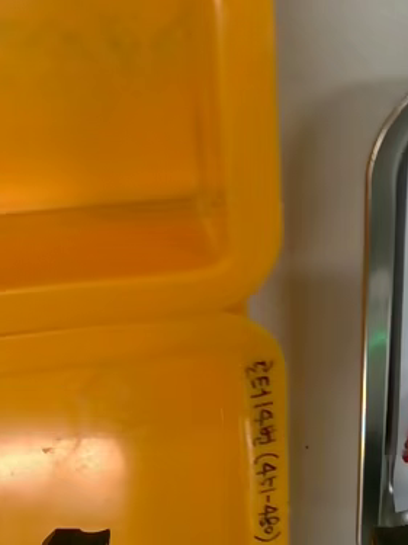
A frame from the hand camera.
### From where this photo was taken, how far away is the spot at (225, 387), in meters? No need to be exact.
0.27 m

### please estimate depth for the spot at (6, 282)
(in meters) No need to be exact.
0.18 m

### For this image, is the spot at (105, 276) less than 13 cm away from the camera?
no

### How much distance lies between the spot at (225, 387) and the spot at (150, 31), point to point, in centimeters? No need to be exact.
16 cm

